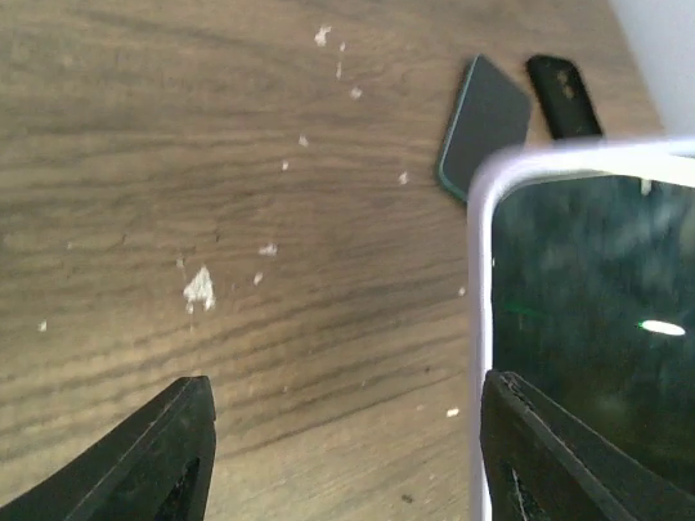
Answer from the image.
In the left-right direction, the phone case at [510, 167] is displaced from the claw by 1.5in to the right.
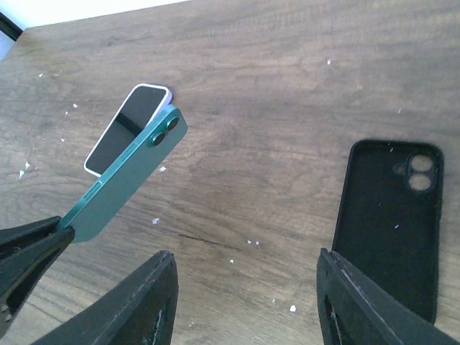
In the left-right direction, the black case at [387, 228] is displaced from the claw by 4.6in to the right.
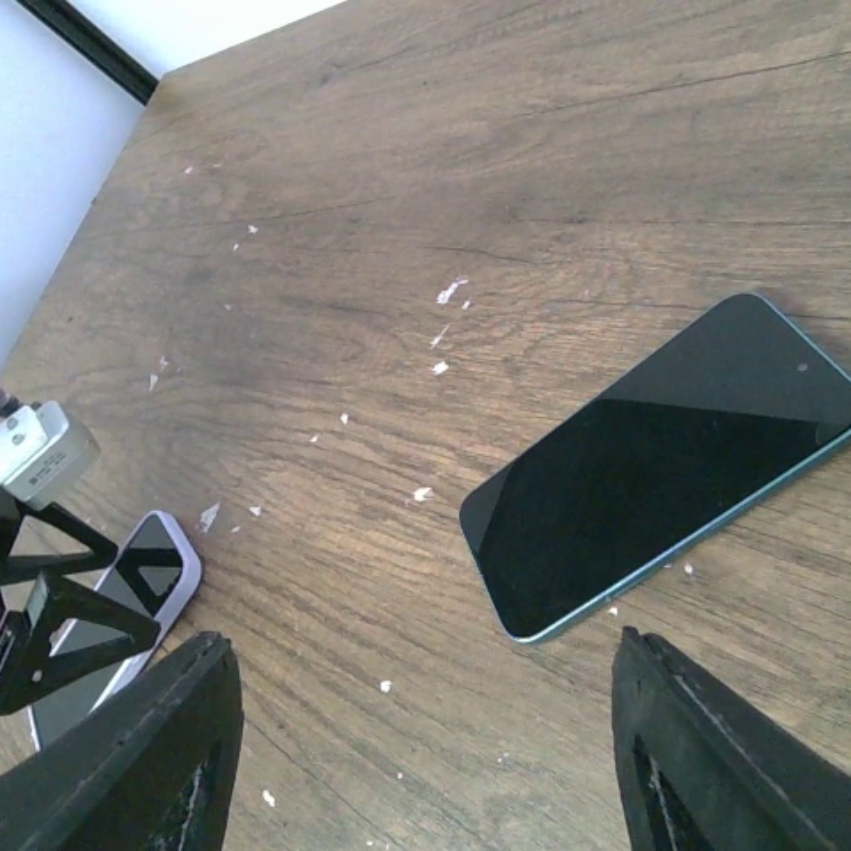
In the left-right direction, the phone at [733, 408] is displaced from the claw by 4.2in to the right.
